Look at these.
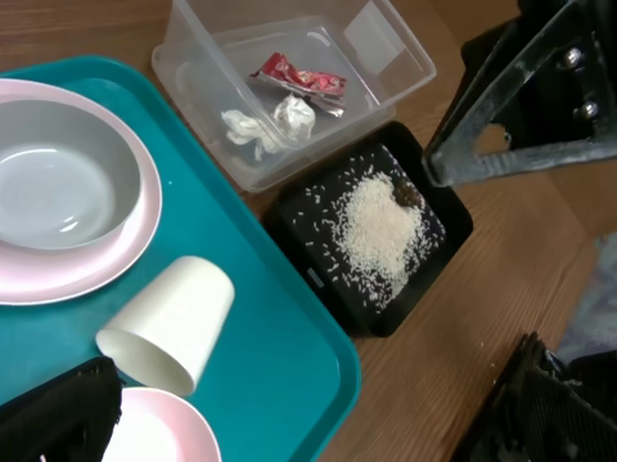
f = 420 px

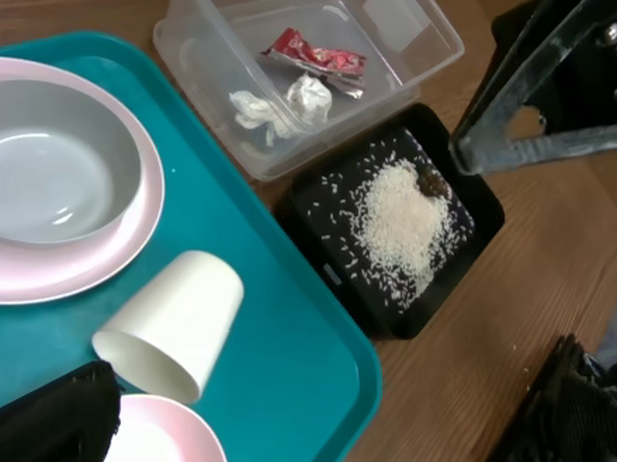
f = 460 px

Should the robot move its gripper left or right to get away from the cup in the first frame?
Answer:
Right.
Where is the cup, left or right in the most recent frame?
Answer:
Left.
